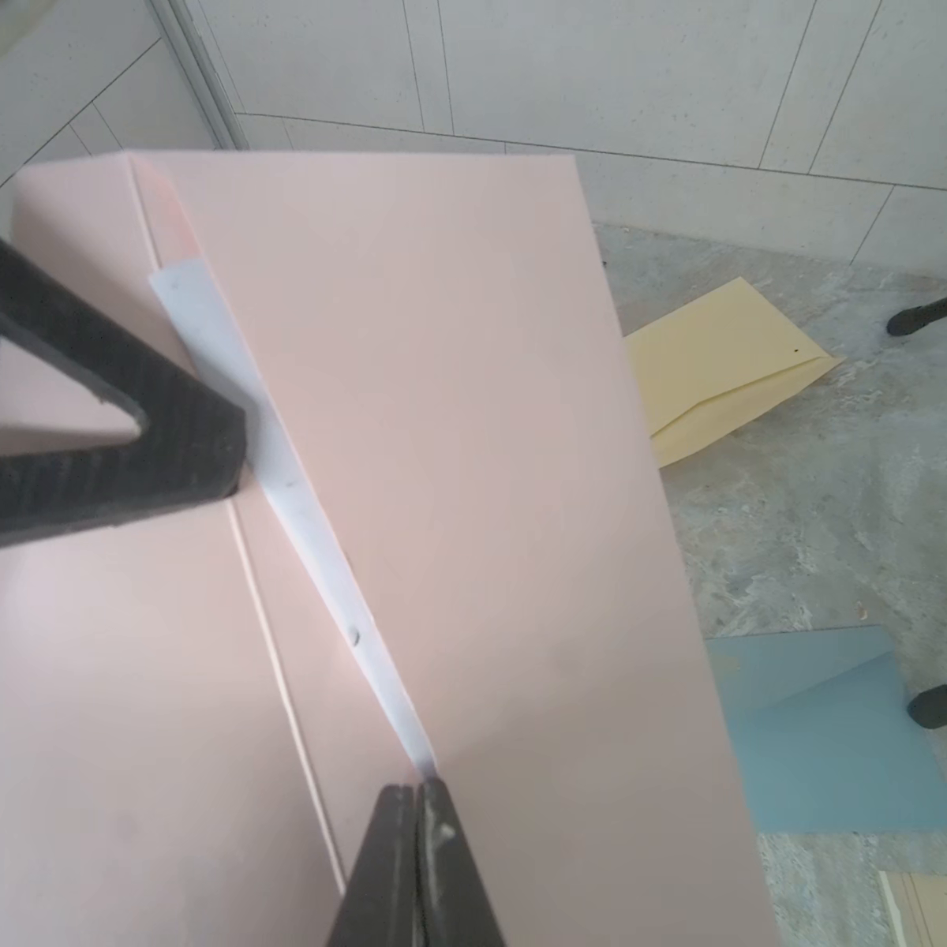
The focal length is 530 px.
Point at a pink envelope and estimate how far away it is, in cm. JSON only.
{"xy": [456, 412], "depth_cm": 11.0}
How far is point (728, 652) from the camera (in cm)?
36.9
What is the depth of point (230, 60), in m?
0.653
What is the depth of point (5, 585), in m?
0.087
